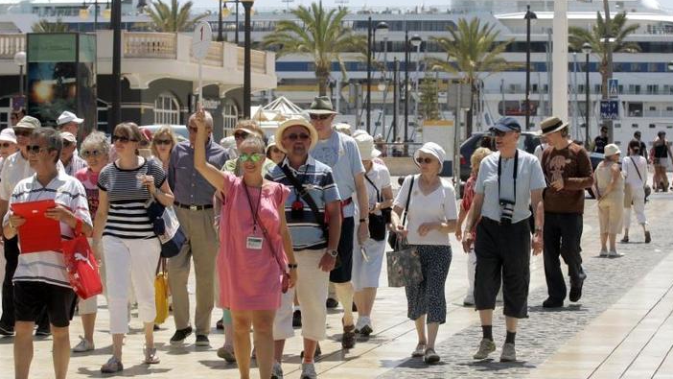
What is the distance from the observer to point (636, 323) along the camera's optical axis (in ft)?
42.0

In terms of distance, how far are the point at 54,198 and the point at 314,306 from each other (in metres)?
1.95

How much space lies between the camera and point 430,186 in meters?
11.1

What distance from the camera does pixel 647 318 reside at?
13.2 metres

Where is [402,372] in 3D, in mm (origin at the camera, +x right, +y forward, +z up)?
(439, 10126, -1223)

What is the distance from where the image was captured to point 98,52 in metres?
48.4

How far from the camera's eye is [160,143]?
12131 millimetres

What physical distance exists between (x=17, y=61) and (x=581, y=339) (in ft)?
126

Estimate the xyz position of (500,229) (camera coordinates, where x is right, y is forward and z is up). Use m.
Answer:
(1.19, 10.99, -0.29)

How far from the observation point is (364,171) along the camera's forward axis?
11716 mm

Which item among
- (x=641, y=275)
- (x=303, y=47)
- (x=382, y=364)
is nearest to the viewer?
(x=382, y=364)

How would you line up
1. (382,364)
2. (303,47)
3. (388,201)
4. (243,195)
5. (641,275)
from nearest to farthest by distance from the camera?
1. (243,195)
2. (382,364)
3. (388,201)
4. (641,275)
5. (303,47)

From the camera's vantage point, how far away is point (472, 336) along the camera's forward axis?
1213 cm

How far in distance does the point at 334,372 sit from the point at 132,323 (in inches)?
137

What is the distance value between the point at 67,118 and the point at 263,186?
434 centimetres

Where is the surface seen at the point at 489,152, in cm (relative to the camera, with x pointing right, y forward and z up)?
(143, 1412, 35)

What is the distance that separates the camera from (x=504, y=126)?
11120 mm

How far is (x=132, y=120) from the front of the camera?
49.5 meters

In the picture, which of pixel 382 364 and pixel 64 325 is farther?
pixel 382 364

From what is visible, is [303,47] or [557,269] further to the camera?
[303,47]

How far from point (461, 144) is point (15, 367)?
3806 centimetres

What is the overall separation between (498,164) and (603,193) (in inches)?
376

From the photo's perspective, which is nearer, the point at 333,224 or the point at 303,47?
the point at 333,224
